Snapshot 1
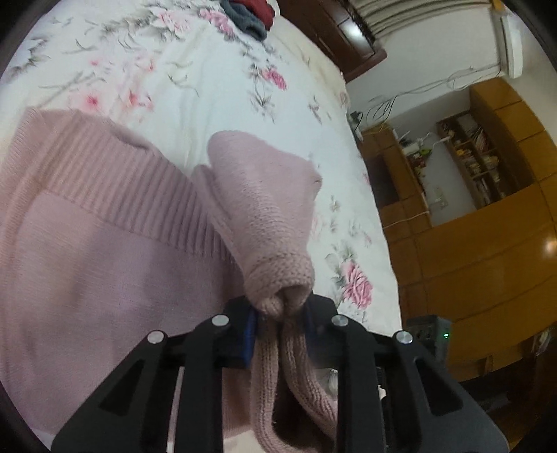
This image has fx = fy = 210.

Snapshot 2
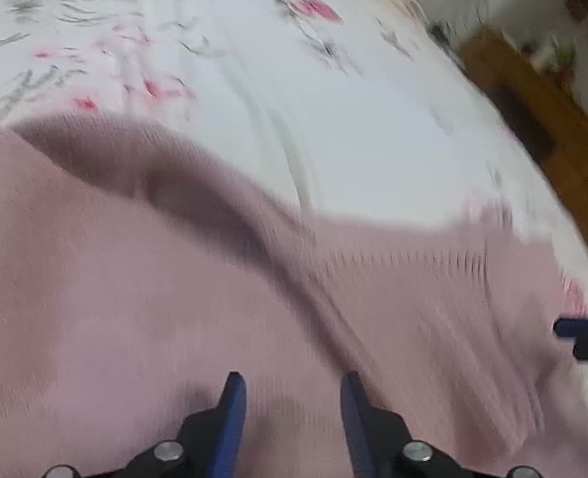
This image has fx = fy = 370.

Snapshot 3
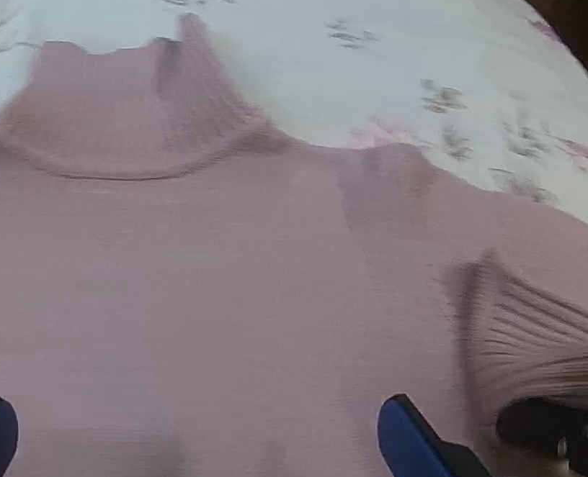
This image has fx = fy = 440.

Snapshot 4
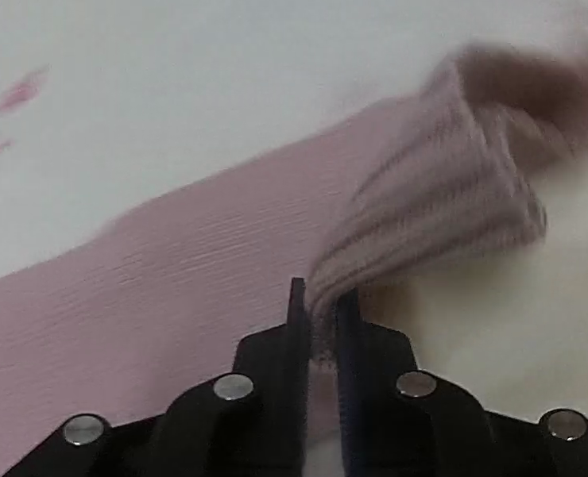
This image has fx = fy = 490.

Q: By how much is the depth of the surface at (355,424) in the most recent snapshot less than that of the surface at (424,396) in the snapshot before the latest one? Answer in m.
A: 0.134
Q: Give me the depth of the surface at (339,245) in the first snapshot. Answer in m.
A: 0.417
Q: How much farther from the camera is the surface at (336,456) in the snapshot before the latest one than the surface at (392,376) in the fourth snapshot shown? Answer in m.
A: 0.101
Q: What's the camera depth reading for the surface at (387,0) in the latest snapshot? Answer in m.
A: 0.179
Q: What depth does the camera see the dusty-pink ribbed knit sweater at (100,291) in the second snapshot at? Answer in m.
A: 0.125
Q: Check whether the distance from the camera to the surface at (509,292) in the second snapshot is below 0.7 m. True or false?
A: True.
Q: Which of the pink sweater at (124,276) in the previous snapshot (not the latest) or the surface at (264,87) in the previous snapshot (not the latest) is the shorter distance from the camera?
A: pink sweater at (124,276) in the previous snapshot (not the latest)
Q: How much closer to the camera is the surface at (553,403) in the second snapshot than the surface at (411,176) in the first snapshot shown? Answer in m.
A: 1.311
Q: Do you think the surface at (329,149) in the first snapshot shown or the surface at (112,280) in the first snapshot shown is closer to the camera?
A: surface at (112,280) in the first snapshot shown
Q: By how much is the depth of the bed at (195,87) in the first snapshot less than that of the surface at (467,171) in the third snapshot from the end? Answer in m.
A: 0.138
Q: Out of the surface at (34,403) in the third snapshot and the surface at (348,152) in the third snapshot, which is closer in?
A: surface at (34,403) in the third snapshot
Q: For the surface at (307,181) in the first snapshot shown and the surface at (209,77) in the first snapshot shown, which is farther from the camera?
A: surface at (209,77) in the first snapshot shown
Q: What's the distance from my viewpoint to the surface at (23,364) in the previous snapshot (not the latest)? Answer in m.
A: 0.168
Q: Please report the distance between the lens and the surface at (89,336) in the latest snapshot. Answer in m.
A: 0.189
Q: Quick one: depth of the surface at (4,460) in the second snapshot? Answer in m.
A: 0.067
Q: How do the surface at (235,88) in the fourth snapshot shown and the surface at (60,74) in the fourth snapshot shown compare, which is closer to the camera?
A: surface at (235,88) in the fourth snapshot shown
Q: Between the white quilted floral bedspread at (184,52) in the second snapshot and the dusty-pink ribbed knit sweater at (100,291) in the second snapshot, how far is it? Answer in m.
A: 0.227
